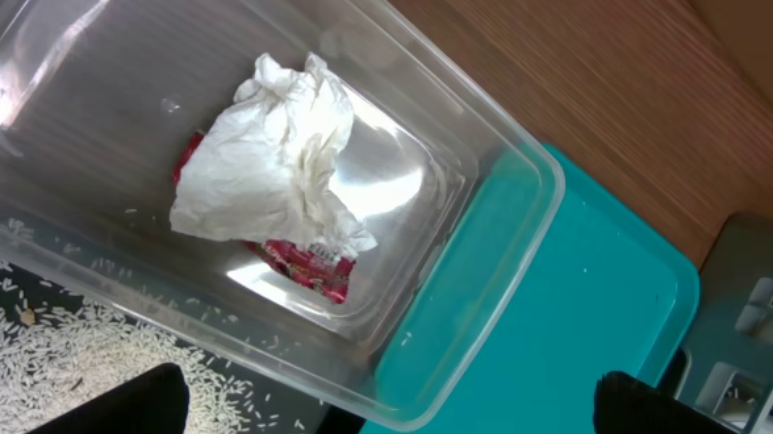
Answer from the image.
Question: How far is the napkin at (280, 149) displaced vertically from the end effector's aim, in the end effector frame?
Answer: Up 0.005 m

Question: What forward distance along the approach axis separates the fingertips from the napkin at (280, 149)?
Answer: 0.185 m

Question: Relative to the hand, does the napkin at (280, 149) fall on the left or right?
Answer: Left

